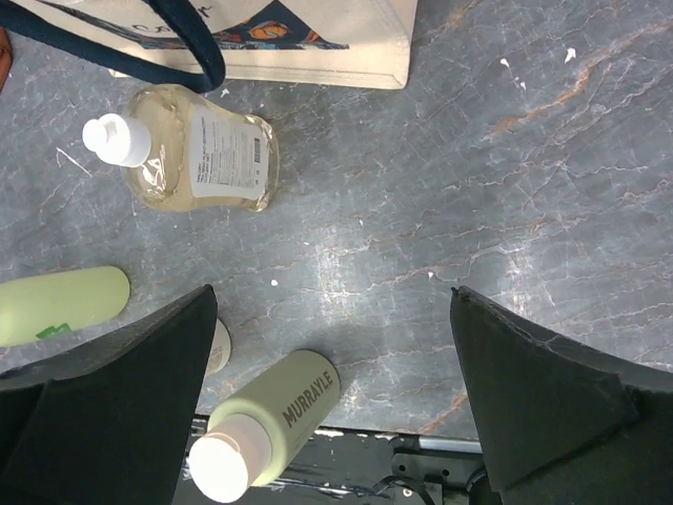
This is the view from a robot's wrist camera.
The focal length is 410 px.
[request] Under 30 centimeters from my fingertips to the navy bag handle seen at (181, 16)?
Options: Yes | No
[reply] Yes
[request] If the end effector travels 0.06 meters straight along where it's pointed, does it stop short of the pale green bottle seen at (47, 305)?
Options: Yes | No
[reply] Yes
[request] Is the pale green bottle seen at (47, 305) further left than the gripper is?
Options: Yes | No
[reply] Yes
